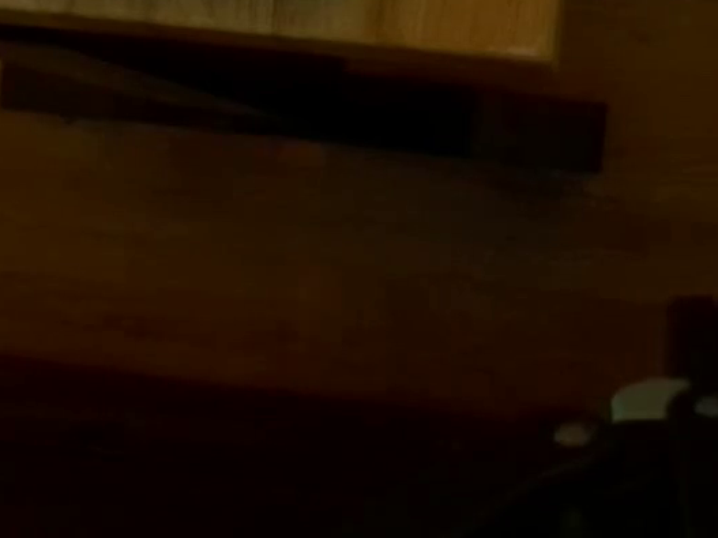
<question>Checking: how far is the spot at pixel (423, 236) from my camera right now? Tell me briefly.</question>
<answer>Roughly 115.0 cm from the viewpoint.</answer>
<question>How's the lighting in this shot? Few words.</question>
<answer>very dark, underexposed</answer>
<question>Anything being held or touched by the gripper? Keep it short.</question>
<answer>nothing visible, though it's dark there</answer>
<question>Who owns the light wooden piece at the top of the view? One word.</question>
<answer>Unknown</answer>
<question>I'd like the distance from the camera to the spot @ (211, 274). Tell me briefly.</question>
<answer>Its depth is about 121.6 cm.</answer>
